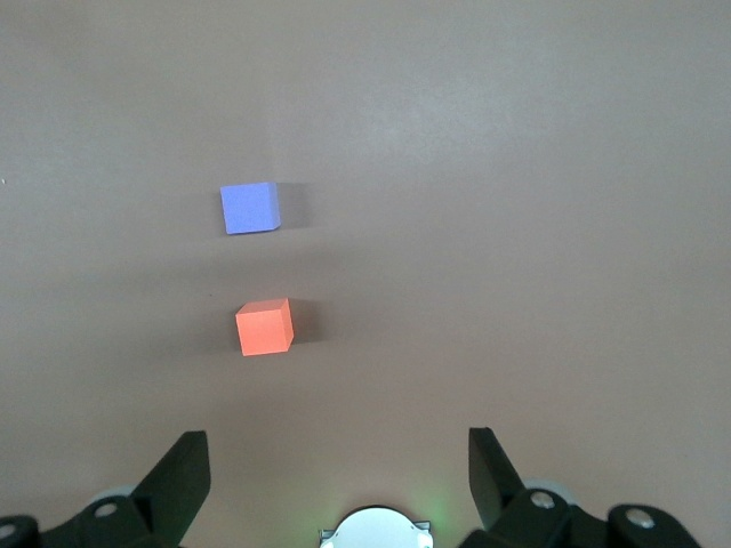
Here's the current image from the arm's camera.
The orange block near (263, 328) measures seventy-one millimetres across.
